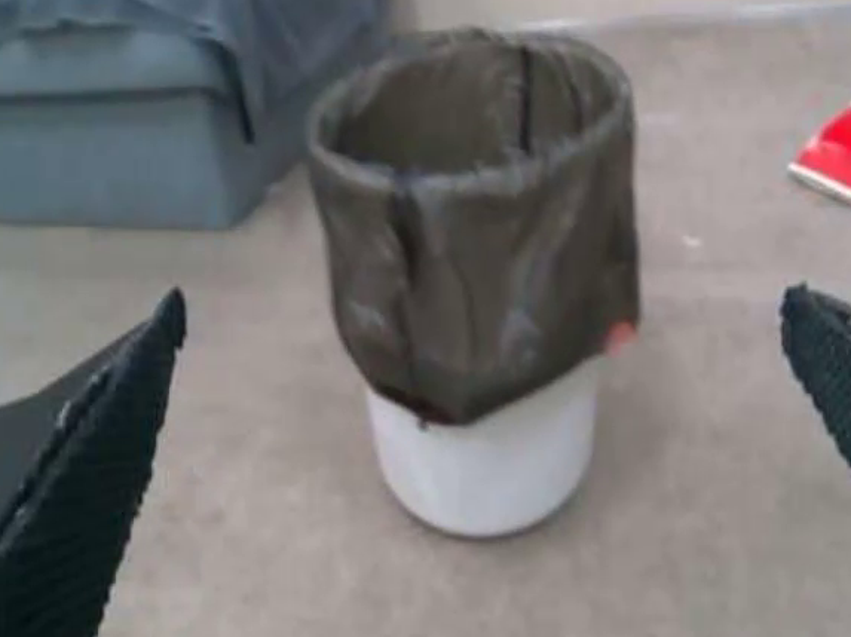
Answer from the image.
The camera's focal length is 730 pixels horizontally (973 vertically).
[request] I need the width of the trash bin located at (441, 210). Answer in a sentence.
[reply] Measured across, the trash bin located at (441, 210) comes to 22.6 cm.
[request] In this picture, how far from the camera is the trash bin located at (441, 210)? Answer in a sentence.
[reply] The camera sees the trash bin located at (441, 210) at a depth of 42.6 cm.
